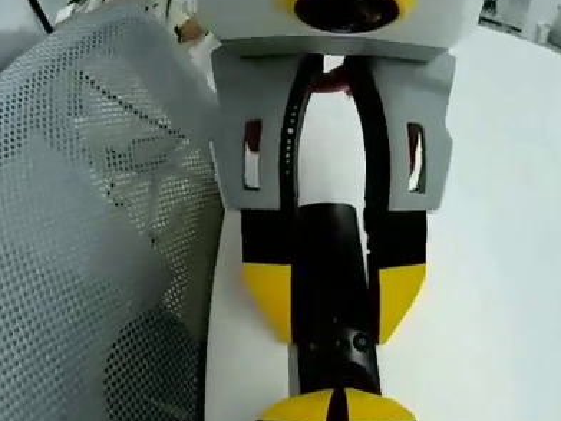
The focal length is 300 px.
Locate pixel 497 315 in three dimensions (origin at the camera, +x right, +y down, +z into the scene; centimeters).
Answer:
(12.8, 6.2, 13.9)

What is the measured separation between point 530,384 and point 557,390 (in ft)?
0.082

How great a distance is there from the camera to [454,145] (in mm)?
233

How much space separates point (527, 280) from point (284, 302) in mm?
161

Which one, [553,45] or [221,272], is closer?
[221,272]

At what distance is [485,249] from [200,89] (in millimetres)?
246

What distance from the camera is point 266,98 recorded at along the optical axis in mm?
113

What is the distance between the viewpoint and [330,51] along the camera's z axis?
0.098 m

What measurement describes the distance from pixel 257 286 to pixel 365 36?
0.115 metres

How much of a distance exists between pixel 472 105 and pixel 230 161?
292 millimetres

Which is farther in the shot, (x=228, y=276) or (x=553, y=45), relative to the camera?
(x=553, y=45)

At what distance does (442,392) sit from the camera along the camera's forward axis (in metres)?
0.120

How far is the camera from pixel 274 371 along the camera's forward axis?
139 mm

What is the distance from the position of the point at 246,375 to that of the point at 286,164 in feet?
0.349

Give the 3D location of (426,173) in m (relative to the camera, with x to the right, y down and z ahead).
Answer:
(0.059, -0.016, 0.113)

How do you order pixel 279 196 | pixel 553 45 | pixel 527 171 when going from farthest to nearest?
1. pixel 553 45
2. pixel 527 171
3. pixel 279 196

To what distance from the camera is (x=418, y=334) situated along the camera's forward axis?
0.467 feet

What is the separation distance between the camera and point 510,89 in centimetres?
30.4

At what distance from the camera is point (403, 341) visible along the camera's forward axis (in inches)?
5.56

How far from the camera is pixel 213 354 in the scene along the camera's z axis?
0.148m

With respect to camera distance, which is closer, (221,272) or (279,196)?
(279,196)

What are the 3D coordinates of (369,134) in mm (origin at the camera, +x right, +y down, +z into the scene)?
(37, -33, 123)

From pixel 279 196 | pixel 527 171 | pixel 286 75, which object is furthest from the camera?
pixel 527 171
